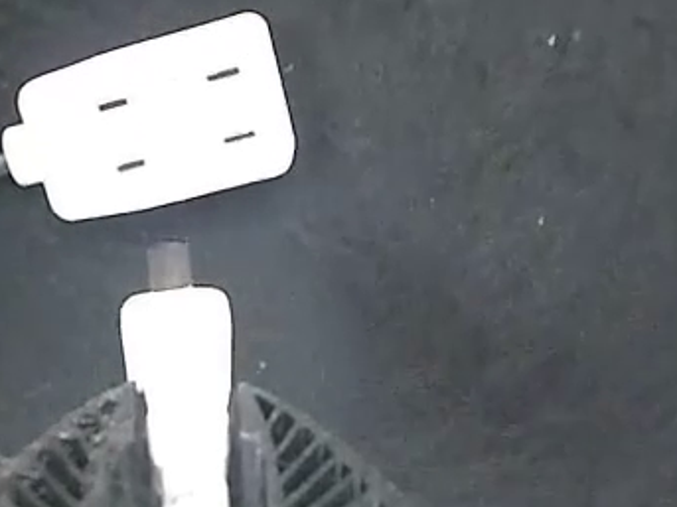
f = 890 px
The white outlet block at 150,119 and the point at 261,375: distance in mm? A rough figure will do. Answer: ~66 millimeters
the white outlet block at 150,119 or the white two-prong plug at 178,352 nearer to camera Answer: The white two-prong plug
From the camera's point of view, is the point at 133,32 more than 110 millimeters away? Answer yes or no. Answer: Yes
